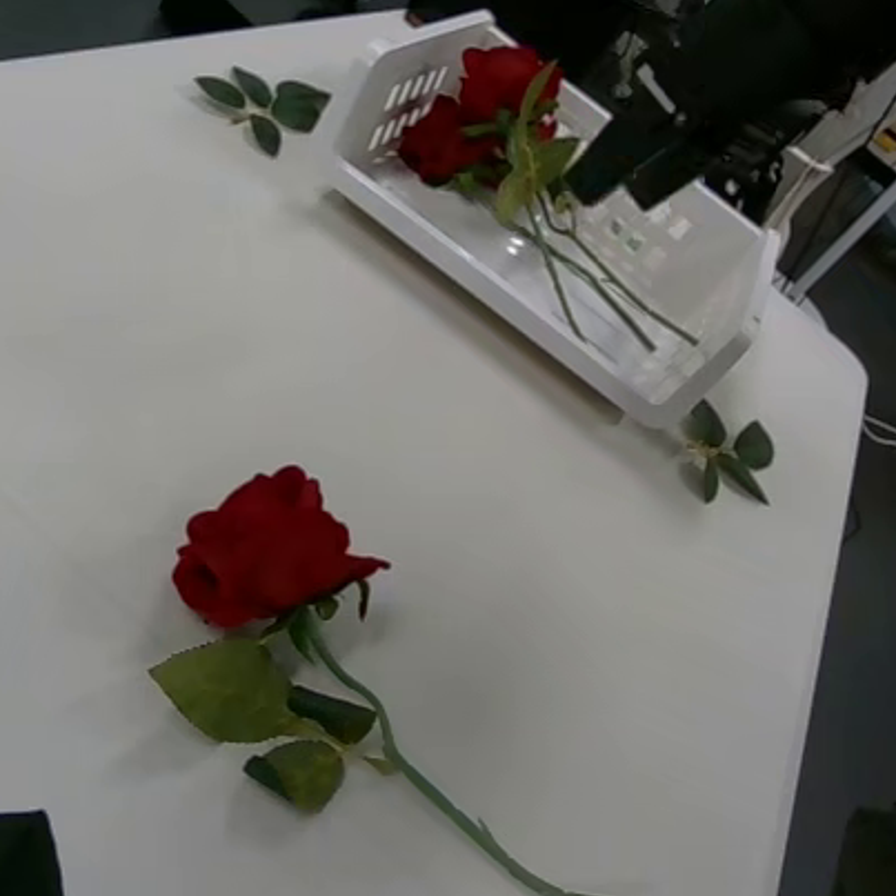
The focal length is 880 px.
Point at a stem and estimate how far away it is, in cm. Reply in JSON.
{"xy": [476, 832], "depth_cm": 41.1}
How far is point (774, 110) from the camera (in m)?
0.408
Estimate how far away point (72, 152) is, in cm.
59.4
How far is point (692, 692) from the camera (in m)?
0.546
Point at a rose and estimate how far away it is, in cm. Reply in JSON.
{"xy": [267, 545], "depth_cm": 39.5}
